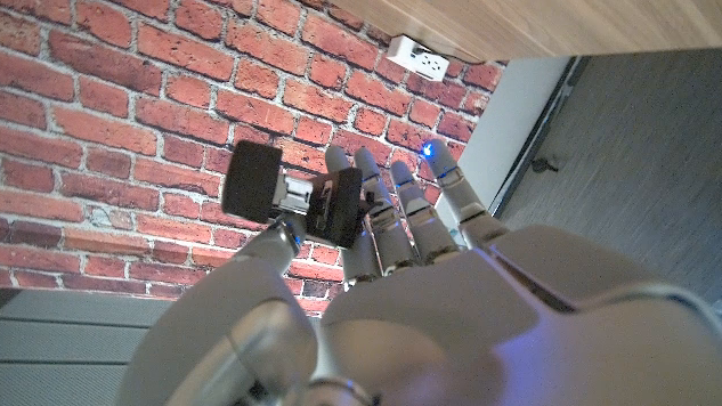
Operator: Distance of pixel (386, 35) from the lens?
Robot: Pixel (386, 35) sits about 64.4 cm away.
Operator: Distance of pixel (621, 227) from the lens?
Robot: Pixel (621, 227) sits about 121.2 cm away.
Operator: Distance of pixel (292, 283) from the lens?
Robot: Pixel (292, 283) sits about 83.2 cm away.
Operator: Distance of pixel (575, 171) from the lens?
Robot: Pixel (575, 171) sits about 143.7 cm away.
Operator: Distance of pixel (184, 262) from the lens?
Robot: Pixel (184, 262) sits about 70.8 cm away.
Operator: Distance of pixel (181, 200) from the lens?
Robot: Pixel (181, 200) sits about 65.1 cm away.
